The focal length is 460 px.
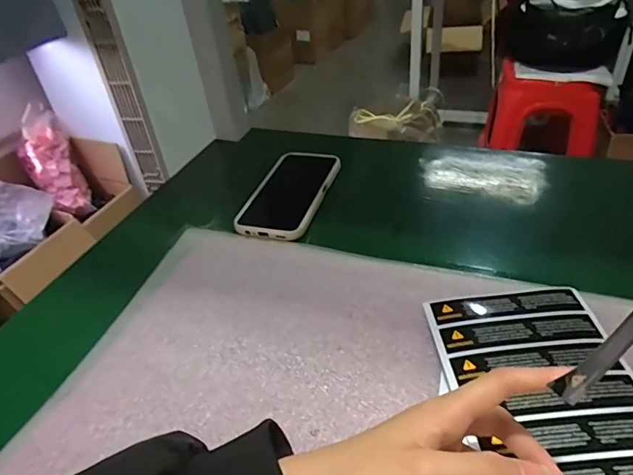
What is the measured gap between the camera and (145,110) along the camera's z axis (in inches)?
64.38

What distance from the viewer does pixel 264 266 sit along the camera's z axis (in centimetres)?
46.2

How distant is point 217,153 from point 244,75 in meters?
1.979

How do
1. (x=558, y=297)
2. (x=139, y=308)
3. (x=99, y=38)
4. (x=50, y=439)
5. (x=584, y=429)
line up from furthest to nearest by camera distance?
(x=99, y=38) → (x=139, y=308) → (x=558, y=297) → (x=50, y=439) → (x=584, y=429)

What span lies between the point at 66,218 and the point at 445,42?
209.0 centimetres

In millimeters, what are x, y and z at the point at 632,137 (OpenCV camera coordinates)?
(996, -313, 1452)

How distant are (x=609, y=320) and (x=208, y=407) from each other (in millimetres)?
315

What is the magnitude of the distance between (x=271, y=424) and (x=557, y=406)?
0.623 feet

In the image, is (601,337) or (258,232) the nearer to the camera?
(601,337)

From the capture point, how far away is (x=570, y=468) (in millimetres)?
274

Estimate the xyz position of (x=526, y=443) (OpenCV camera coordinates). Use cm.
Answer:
(11.4, 11.2, 25.1)

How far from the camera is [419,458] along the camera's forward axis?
0.682 feet

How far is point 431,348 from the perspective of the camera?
14.19 inches

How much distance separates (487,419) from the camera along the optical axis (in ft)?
0.846

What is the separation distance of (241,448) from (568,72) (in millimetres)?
1596

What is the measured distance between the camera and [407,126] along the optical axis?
176.4 cm

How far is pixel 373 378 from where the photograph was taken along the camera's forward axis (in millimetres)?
351

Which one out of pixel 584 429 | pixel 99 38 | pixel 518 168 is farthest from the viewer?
pixel 99 38

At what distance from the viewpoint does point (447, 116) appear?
2.046 metres

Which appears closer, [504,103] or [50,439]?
[50,439]

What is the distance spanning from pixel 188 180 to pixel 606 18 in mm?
1311

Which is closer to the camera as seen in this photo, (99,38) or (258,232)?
(258,232)

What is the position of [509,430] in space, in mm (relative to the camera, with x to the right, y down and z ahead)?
(107, 107, 256)
